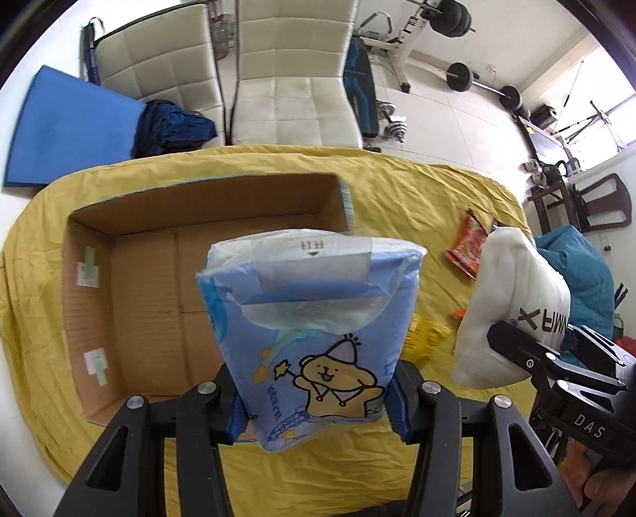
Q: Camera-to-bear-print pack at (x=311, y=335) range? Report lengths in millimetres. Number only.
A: 72
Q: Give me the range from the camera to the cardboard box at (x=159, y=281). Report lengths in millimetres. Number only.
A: 295
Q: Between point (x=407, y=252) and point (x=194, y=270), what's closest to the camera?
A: point (x=407, y=252)
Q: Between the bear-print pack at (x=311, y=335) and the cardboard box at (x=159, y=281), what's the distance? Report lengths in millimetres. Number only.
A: 310
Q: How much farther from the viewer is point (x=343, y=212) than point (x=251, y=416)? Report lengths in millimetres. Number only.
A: 170
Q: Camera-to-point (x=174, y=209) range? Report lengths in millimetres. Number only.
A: 262
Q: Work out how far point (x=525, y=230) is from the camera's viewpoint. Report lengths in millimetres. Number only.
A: 430
